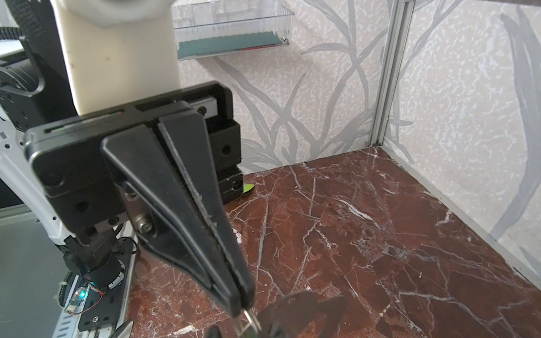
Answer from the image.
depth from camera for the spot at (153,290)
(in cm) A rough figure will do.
48 centimetres
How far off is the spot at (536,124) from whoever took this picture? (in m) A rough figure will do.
0.49 metres
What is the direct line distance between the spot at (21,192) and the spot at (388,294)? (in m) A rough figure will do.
0.61 metres
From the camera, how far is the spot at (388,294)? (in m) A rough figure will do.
0.47 metres
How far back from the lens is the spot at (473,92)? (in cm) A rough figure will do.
58 centimetres
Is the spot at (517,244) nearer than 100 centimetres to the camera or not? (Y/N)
Y
